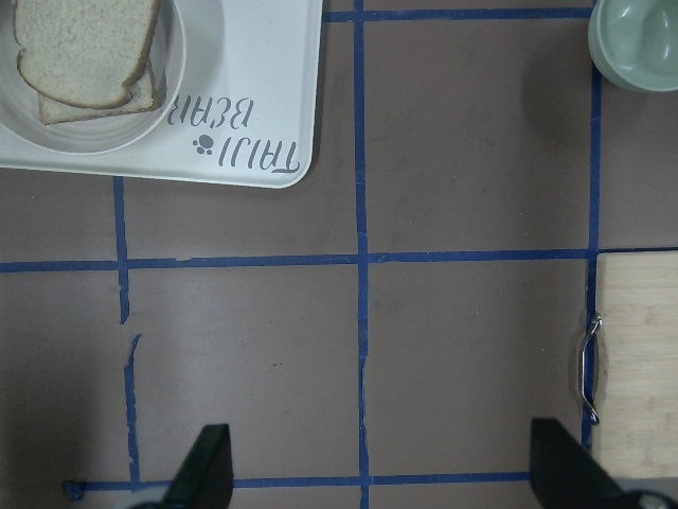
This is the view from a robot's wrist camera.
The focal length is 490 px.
Compute the left/right, up/down and forward/back components of the move to the bread at [84, 44], in the hand frame. [millimetres] 243 to the left; 214 up; 303 forward
